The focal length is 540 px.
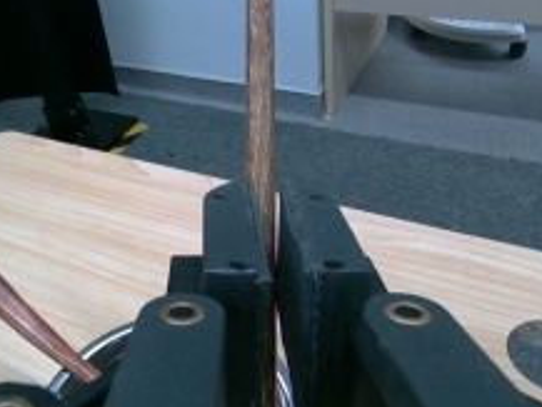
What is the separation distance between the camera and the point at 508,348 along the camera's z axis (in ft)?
1.115

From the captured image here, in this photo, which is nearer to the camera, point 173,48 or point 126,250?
point 126,250

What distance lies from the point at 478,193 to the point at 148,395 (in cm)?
136.0

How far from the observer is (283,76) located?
63.54 inches

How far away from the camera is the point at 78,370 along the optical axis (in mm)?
277

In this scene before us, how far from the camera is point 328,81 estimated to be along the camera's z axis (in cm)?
156.3

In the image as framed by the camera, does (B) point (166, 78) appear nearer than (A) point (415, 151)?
No

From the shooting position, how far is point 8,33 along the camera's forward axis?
1.502m

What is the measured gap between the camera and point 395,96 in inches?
66.36

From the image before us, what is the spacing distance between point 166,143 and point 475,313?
132.5 cm

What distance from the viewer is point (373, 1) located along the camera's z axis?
1381 millimetres

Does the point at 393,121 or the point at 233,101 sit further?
the point at 233,101

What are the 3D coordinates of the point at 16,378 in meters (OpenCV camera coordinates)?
(-0.165, 0.113, 0.337)

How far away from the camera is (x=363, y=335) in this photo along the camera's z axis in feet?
0.237

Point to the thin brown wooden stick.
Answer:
(261, 43)

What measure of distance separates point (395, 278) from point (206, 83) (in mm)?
1465

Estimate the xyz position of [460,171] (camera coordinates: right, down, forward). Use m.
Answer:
(0.465, -0.081, 1.389)

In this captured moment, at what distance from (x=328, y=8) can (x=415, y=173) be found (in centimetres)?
48.3
